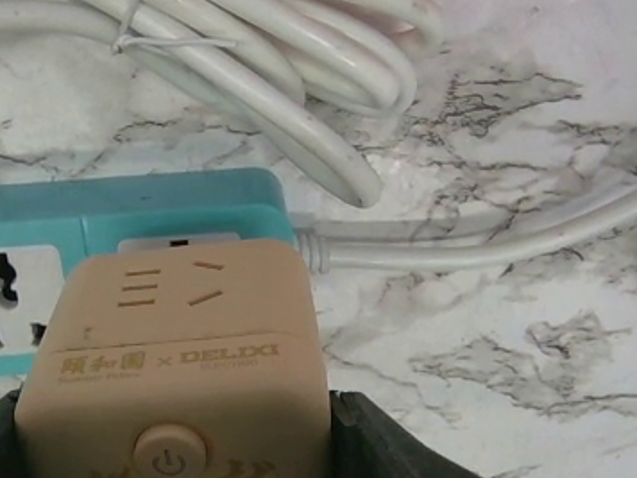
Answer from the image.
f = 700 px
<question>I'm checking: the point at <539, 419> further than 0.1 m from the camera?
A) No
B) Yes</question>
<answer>B</answer>
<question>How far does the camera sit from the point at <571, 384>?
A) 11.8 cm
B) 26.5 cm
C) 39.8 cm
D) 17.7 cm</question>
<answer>B</answer>
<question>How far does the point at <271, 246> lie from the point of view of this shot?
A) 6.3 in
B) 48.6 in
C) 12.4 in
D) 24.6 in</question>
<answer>A</answer>
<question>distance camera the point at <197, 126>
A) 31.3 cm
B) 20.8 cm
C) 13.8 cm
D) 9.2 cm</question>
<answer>B</answer>
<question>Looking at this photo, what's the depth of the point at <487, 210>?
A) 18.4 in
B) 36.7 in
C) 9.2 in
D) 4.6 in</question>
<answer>C</answer>
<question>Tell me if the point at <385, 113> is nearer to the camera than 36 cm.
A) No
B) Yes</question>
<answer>B</answer>
